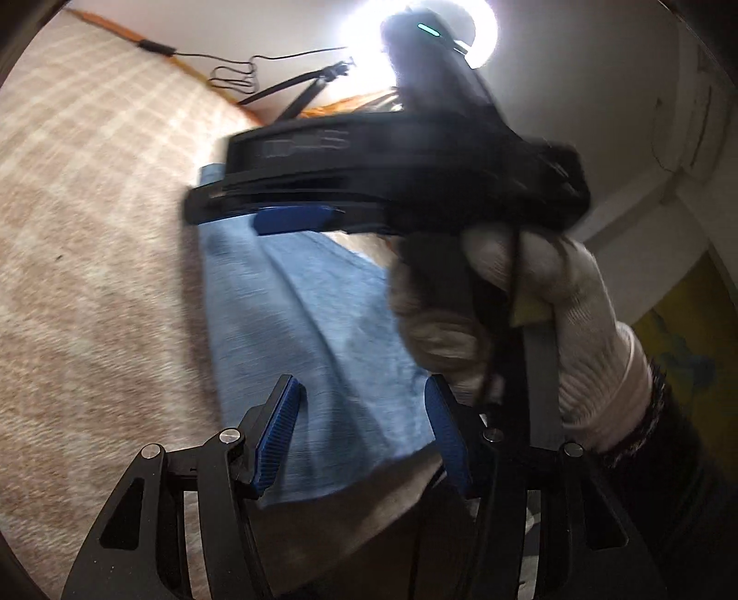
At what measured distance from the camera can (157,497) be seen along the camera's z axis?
0.151 ft

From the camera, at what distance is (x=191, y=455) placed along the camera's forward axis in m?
0.069

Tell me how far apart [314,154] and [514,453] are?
122 millimetres

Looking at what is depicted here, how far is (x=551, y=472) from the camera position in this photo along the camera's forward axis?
6.1cm

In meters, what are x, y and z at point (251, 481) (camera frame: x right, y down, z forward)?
(-0.031, 0.047, 0.063)

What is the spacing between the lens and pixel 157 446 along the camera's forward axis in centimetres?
6.6

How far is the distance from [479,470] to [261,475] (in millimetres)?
63

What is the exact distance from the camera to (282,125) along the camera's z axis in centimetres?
9.2

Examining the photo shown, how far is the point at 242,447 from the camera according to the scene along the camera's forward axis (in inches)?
2.97

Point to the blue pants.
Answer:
[295,323]

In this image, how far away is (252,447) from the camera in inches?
3.01

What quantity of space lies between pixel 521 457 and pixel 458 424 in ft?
0.084

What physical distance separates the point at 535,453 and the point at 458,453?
25 millimetres

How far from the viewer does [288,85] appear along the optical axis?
322mm

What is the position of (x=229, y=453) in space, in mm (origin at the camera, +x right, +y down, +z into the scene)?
(-40, 42, 70)
